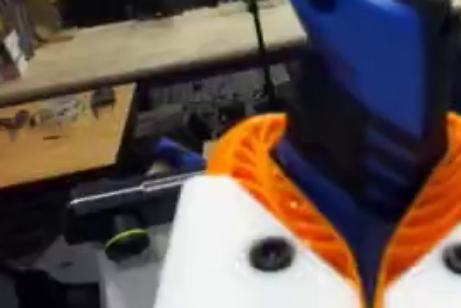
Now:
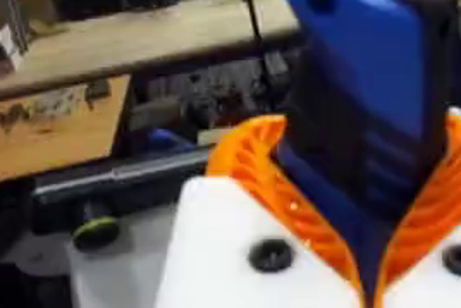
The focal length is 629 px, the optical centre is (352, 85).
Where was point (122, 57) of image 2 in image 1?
[128, 65]
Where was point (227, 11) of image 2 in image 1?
[232, 21]
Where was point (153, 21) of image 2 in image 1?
[158, 30]
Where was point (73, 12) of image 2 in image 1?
[78, 19]
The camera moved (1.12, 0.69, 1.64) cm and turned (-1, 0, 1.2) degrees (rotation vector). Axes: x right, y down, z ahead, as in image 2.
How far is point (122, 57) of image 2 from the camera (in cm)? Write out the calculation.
Same point in image 1: (128, 65)
Lens distortion: small
Corrected for the turn = (128, 65) rotated by (1, 0, -1.2) degrees = (127, 59)
Disparity in x = 127 - 122 = 5 px, too small to triangulate
Estimated depth ~ 231.0 cm
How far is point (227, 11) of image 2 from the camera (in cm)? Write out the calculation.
Same point in image 1: (232, 21)
Lens distortion: small
Corrected for the turn = (232, 21) rotated by (1, 0, -1.2) degrees = (230, 12)
Disparity in x = 230 - 227 = 3 px, too small to triangulate
Estimated depth ~ 283.4 cm
